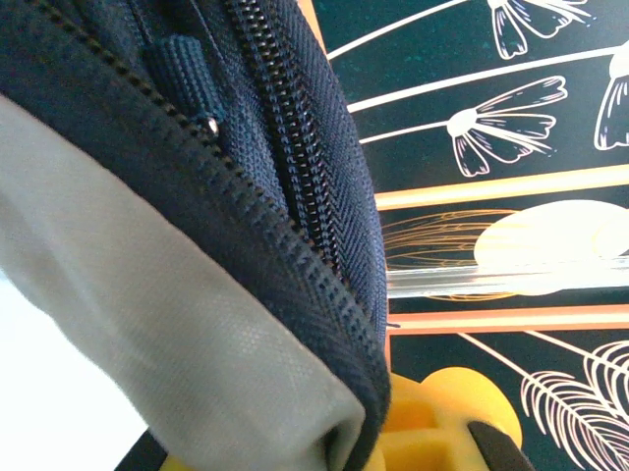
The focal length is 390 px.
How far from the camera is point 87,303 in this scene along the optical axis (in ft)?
0.229

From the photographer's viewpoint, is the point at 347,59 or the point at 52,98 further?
the point at 347,59

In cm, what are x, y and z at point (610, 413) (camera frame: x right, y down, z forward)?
(46.8, 27.6, 60.4)

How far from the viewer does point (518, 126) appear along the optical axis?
46.1 cm

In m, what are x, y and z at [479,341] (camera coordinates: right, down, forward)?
(0.308, 0.193, 0.714)

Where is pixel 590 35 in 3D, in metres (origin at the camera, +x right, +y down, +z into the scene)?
(0.263, -0.191, 0.365)

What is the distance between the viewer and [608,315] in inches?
26.51

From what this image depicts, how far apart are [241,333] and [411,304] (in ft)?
2.514

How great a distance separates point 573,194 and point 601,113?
0.151 meters

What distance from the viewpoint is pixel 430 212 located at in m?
0.618

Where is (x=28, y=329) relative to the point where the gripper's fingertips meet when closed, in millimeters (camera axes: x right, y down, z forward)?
(-143, 11, 98)

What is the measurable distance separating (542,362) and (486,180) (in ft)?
1.169

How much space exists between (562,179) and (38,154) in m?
0.612

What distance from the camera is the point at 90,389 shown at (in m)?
0.223

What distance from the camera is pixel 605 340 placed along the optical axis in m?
0.656

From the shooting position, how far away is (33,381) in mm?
192

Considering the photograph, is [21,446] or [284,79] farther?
[21,446]

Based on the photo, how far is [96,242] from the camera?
6.3cm

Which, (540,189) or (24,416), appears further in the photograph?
(540,189)

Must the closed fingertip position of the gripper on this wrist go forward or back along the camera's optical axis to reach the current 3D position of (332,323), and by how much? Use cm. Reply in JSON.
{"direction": "back", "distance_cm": 3.3}

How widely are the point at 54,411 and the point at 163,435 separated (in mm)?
189

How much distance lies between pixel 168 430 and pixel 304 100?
64mm

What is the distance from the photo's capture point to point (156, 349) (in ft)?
0.216

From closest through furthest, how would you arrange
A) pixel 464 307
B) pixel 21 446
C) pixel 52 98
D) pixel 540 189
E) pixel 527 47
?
pixel 52 98 < pixel 21 446 < pixel 527 47 < pixel 540 189 < pixel 464 307

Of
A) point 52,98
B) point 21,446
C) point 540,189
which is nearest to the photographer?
point 52,98

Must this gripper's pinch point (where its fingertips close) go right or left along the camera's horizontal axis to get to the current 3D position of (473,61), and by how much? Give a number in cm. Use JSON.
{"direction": "right", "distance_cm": 16.3}

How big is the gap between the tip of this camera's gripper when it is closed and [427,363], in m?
0.691
